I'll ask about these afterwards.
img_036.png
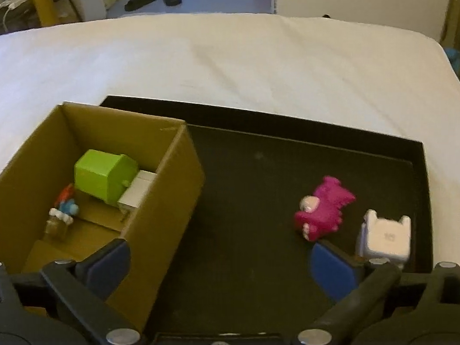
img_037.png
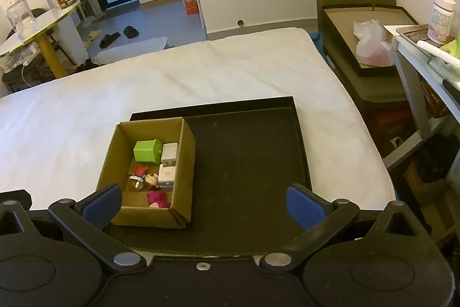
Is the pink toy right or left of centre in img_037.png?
Left
